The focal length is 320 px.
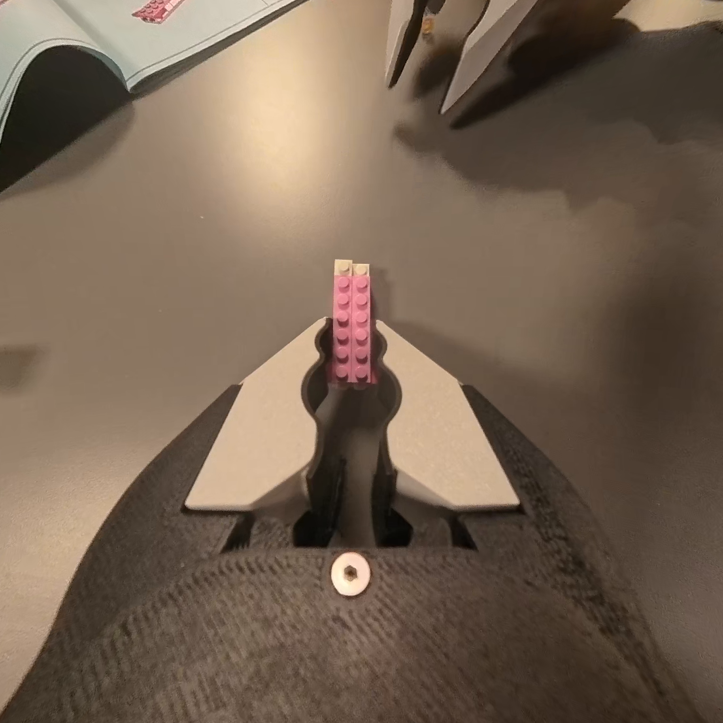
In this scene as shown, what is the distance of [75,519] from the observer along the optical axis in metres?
0.129

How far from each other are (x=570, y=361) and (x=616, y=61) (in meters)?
0.201

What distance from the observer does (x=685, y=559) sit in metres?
0.139

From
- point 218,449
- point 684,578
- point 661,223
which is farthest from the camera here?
point 661,223

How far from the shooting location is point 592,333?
6.30 inches

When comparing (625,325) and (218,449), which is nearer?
(218,449)

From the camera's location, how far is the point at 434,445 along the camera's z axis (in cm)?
7.7

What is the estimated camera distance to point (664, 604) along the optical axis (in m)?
0.135

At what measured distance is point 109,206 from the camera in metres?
0.160

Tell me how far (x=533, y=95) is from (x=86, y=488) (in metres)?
0.311

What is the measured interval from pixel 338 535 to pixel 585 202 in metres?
0.212

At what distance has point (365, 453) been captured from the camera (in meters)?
0.142

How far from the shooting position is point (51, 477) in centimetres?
13.2

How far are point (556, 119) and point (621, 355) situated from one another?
5.63 inches

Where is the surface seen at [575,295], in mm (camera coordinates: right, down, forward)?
(108, -34, 164)

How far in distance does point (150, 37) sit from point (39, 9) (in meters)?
0.049

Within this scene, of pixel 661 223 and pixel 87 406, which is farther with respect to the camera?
pixel 661 223

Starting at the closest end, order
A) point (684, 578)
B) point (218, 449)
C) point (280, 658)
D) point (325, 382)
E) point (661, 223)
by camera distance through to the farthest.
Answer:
point (280, 658) < point (218, 449) < point (325, 382) < point (684, 578) < point (661, 223)

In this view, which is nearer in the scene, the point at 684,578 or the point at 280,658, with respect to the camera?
the point at 280,658

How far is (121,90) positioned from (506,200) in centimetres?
22.6

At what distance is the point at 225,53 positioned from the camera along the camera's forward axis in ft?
0.608

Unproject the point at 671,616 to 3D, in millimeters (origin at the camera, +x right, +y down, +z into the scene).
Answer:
(126, 103, 134)

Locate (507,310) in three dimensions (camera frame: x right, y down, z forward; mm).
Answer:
(72, -25, 160)
